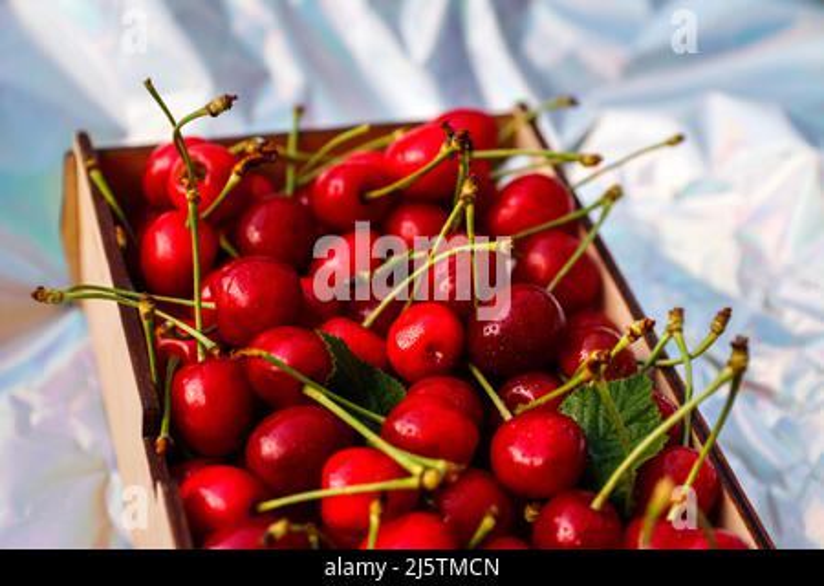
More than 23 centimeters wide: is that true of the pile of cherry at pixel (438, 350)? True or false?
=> False
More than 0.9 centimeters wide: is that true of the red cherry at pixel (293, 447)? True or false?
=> True
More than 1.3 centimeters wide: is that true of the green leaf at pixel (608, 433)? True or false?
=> True
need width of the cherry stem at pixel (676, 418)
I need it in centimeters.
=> 0.2 centimeters
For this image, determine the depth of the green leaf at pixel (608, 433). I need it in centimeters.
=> 37.0 centimeters
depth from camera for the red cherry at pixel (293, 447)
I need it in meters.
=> 0.363 meters
